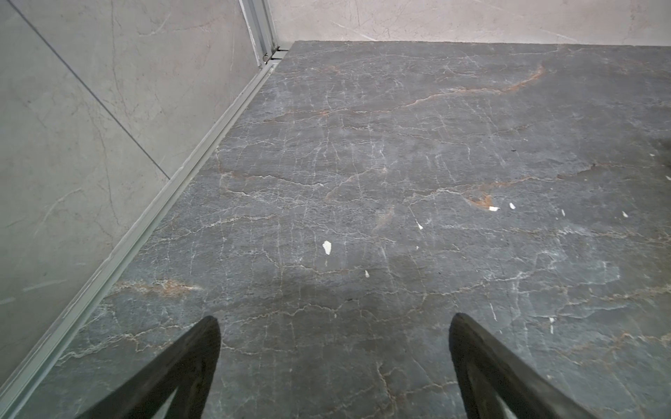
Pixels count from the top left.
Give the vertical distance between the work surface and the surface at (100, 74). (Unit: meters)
0.070 m
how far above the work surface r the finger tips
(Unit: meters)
0.051 m
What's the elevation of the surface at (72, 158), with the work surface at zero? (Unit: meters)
0.036 m
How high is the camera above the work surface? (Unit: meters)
0.156 m
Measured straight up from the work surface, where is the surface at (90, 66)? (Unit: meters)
0.077 m
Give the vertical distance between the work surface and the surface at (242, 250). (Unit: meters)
0.000 m
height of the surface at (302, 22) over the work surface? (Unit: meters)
0.017 m
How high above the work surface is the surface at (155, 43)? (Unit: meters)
0.066 m
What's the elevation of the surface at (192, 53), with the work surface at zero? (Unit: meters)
0.040 m
